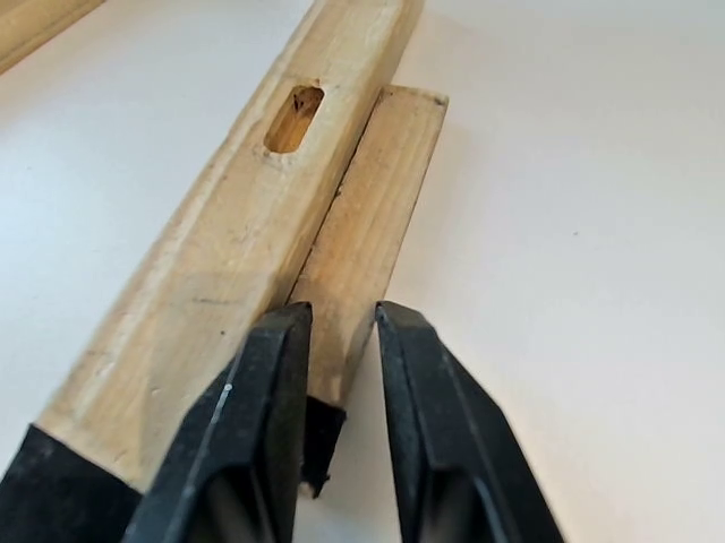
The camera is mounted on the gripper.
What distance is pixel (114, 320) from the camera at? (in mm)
90 mm
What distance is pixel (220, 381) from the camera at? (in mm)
66 mm
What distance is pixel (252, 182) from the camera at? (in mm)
104 mm
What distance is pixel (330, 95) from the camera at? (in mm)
117 mm
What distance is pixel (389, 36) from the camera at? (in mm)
128 mm
